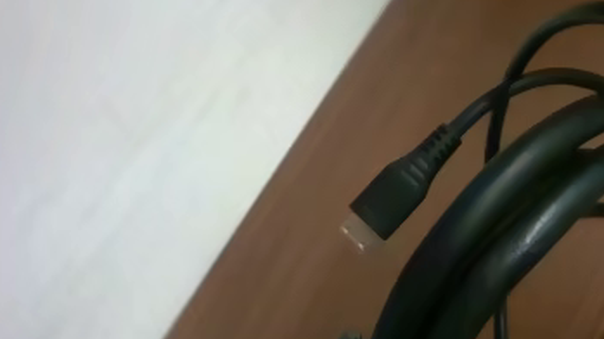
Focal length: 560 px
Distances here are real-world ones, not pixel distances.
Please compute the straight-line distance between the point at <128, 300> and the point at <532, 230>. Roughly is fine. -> About 0.58 meters.
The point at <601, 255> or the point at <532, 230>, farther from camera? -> That would be the point at <601, 255>.
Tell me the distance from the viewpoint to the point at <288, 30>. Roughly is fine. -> Somewhere near 0.64 meters.
